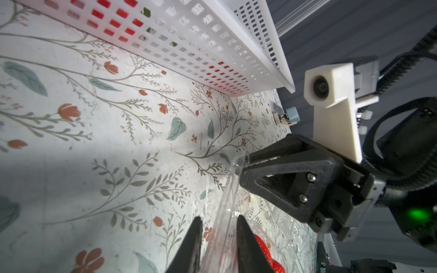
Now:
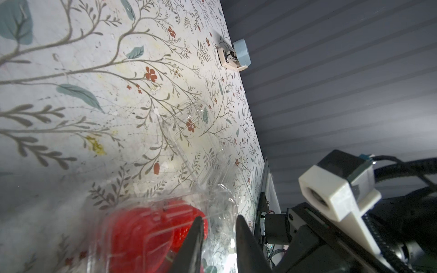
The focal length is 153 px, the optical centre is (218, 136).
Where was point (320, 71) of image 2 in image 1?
[372, 125]
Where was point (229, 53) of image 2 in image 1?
[282, 116]
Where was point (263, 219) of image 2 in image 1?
[323, 268]
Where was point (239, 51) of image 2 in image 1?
[291, 115]
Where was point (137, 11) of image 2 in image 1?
[237, 108]
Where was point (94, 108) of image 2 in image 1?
[228, 163]
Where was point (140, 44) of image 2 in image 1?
[239, 126]
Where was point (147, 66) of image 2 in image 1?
[242, 137]
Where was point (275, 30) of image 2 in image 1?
hidden
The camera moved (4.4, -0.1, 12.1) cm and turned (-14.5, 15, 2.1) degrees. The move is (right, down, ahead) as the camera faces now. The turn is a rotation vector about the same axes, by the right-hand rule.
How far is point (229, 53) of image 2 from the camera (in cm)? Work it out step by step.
Same point in image 1: (282, 116)
Lens distortion: small, but non-square pixels can throw off triangulation
Depth ~ 36.9 cm
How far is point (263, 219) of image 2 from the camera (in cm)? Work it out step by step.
Same point in image 1: (323, 268)
Lens distortion: small, but non-square pixels can throw off triangulation
Depth ~ 37.6 cm
